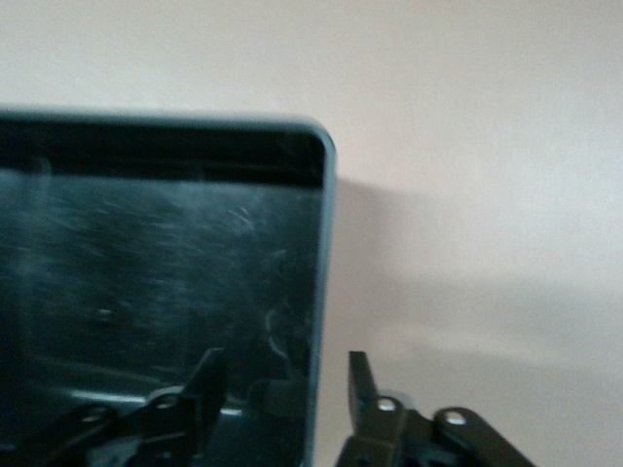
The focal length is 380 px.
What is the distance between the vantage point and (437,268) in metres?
0.244

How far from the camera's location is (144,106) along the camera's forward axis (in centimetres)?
25.4

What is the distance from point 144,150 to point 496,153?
215 millimetres

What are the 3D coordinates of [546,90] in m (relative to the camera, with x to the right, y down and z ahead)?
(0.144, -0.089, 0.231)

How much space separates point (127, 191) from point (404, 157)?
0.609 ft

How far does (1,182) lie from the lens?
0.261 m

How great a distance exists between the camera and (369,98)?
241mm

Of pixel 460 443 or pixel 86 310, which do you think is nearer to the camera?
pixel 460 443

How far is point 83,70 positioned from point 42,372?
8.44 inches

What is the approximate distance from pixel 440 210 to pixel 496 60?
0.099 meters

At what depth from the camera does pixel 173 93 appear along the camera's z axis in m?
0.252

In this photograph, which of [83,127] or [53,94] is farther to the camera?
[53,94]

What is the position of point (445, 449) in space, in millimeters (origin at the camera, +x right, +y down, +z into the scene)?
(35, 57, 100)

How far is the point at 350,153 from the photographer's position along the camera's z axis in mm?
244

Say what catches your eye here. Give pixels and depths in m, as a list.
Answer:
- box wall (164, 145): 0.204 m

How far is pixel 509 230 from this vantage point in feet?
0.783

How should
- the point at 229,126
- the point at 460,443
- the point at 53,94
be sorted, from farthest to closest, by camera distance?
the point at 53,94
the point at 229,126
the point at 460,443

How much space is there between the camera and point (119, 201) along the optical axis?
0.254 metres
